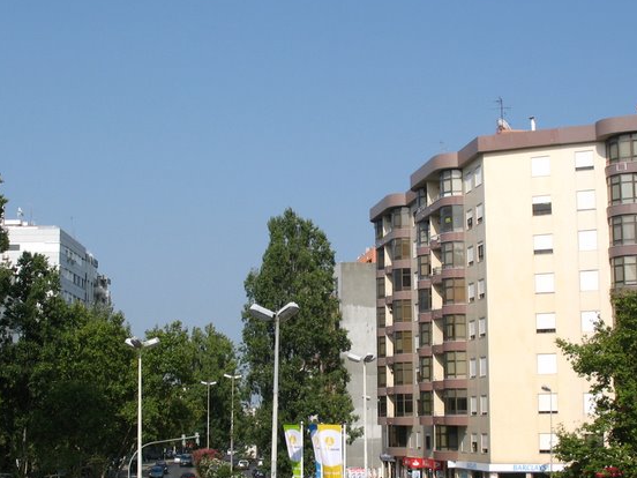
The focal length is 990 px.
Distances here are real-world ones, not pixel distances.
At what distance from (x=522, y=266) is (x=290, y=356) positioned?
64.9ft

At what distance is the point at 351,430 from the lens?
64123 millimetres

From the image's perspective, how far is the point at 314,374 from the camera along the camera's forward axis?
64279mm

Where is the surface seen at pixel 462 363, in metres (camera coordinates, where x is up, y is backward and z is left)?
(-9.73, -77.01, -11.23)

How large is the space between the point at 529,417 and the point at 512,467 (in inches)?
148

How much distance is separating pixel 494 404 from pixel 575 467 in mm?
28115

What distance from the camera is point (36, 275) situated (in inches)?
2503

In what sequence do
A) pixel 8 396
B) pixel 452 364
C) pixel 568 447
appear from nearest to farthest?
pixel 568 447 < pixel 8 396 < pixel 452 364

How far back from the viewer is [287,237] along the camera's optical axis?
2642 inches

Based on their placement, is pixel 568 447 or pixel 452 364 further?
pixel 452 364

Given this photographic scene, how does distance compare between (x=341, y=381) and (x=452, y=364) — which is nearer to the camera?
(x=341, y=381)

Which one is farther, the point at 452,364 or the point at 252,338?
the point at 452,364

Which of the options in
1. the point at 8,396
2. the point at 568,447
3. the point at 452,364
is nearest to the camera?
the point at 568,447

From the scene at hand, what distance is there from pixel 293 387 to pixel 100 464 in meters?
19.5

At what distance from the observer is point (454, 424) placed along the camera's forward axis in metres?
77.8

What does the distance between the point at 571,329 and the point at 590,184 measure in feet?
34.7

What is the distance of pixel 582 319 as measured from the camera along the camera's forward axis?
233ft

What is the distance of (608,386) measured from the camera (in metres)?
46.5

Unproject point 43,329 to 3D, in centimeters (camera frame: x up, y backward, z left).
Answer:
(-582, -6268, 1768)

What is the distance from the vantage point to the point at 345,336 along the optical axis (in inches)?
2600

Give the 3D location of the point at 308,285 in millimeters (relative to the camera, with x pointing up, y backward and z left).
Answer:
(-3154, -65999, 663)

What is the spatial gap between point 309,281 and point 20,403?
20.4 meters

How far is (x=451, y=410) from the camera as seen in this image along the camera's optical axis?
7900 centimetres
